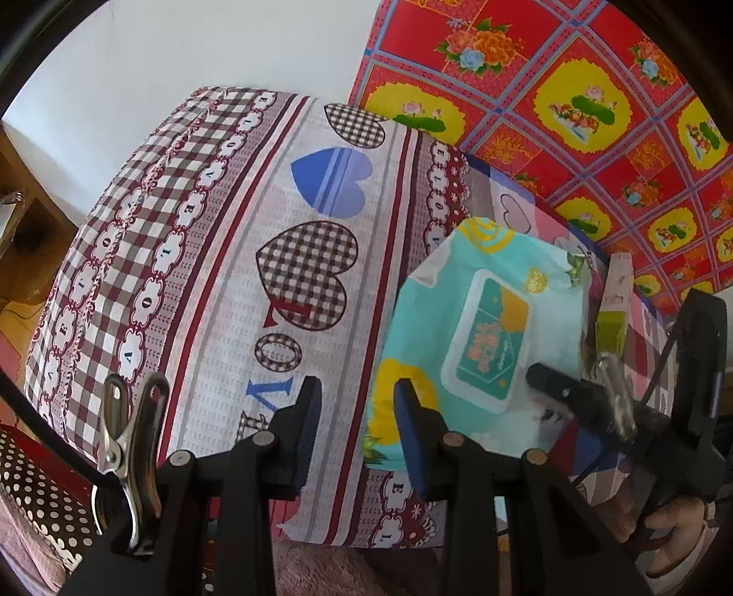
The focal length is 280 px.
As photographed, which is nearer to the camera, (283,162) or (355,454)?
(355,454)

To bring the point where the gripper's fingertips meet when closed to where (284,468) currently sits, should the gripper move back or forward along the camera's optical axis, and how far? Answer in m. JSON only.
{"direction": "back", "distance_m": 0.060}

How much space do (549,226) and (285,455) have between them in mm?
381

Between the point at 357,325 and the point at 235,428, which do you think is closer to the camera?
the point at 235,428

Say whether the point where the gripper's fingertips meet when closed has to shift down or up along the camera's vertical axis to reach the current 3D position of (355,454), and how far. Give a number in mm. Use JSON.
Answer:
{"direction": "down", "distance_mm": 57}

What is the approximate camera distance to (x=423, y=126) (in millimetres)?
264

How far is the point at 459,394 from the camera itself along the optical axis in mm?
164

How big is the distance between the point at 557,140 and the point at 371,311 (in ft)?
0.971

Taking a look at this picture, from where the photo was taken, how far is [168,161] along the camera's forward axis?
186mm

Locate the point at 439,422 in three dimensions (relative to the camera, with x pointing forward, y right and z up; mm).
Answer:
(88, 29, -37)

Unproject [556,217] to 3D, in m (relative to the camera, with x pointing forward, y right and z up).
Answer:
(0.299, 0.280, 0.132)

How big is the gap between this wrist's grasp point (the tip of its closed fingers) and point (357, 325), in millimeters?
66

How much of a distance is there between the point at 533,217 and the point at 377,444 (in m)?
0.314

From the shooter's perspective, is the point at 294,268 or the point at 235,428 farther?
the point at 294,268

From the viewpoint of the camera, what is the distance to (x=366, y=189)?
0.741 feet

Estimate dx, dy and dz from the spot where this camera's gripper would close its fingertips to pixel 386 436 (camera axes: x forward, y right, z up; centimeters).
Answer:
(2.5, 1.9, -3.8)

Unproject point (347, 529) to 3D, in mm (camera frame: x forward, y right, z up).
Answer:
(147, -5, -144)

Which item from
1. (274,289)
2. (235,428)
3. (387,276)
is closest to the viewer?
(235,428)

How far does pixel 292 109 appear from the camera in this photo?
23.0cm

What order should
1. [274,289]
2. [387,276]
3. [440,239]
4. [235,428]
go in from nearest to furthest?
[235,428], [274,289], [387,276], [440,239]

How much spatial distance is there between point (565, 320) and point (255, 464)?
0.742 ft

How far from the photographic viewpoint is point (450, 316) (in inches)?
6.99

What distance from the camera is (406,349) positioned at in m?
0.168

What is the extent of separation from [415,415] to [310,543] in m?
0.139

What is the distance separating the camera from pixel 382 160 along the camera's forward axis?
242 millimetres

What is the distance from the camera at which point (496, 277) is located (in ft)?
0.622
